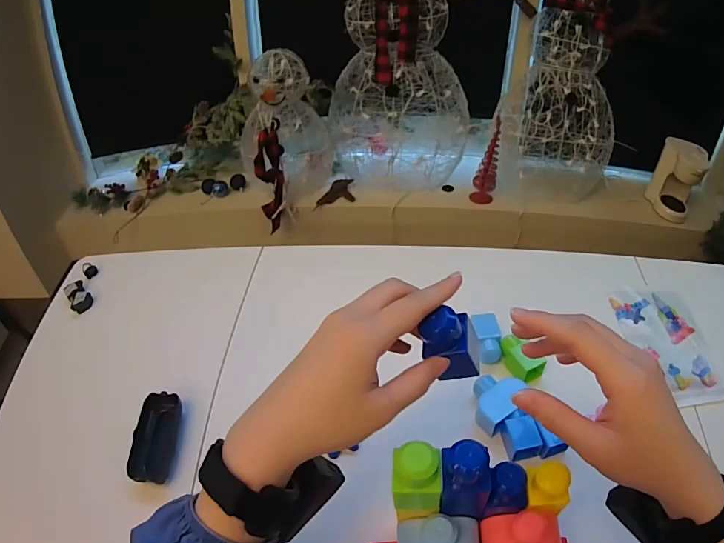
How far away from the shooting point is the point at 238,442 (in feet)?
0.811

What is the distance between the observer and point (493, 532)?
0.925ft

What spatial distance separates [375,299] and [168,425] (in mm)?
345

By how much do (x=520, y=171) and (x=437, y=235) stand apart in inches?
12.84

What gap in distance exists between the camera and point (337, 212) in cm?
139.0

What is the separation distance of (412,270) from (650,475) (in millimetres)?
471

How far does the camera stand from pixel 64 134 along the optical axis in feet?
4.396

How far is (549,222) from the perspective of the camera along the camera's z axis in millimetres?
1308

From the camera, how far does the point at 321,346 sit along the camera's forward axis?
262 millimetres

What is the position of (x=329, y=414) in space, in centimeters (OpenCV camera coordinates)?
(-2.0, 7.8, 24.5)

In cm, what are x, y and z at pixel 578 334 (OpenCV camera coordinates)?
(12.0, 3.4, 23.3)

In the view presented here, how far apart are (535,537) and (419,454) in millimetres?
110

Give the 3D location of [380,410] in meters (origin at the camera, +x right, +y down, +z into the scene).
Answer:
(0.009, 0.079, 0.252)

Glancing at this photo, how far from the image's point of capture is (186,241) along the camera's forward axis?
1317 mm

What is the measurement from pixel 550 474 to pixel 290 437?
175mm

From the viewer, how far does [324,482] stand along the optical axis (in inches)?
11.49

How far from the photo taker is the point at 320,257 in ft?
2.256
